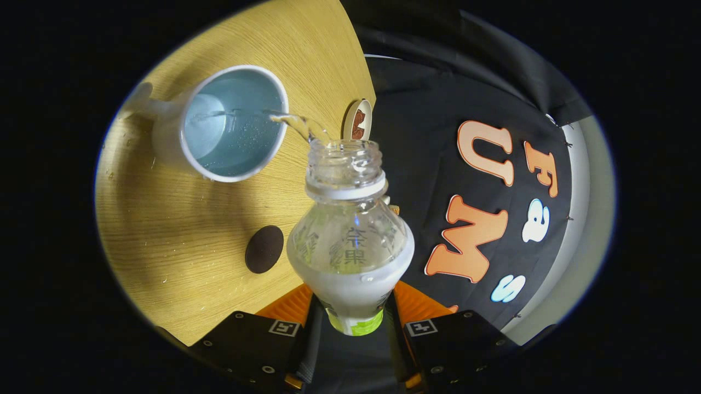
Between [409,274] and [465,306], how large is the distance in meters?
0.339

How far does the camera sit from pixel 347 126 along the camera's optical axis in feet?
1.404

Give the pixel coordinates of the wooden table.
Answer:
[181,230]

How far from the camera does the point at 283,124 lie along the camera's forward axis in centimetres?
10.3

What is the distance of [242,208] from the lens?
215 mm

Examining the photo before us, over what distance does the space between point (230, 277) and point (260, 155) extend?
23.5 centimetres

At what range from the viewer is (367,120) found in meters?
0.539

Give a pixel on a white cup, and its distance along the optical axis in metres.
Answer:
[233, 123], 0.115 metres

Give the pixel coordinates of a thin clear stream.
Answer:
(293, 123)

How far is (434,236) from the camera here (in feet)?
1.944

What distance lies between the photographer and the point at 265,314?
0.075 meters

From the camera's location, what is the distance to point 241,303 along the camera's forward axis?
8.92 inches

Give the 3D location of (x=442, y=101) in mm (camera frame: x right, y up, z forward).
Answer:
(398, 538, 619)

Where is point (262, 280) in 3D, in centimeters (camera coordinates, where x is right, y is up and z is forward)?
(-18.4, -17.3, 29.1)

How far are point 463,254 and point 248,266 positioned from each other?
66.8 cm

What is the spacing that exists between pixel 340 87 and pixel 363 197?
1.396ft

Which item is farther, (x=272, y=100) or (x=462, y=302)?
(x=462, y=302)

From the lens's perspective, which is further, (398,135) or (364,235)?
(398,135)

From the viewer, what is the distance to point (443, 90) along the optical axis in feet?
2.027

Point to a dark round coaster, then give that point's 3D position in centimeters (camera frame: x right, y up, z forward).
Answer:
(263, 249), at (-16.4, -9.3, 28.2)

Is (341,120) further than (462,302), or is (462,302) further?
(462,302)

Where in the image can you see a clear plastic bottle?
[350, 235]
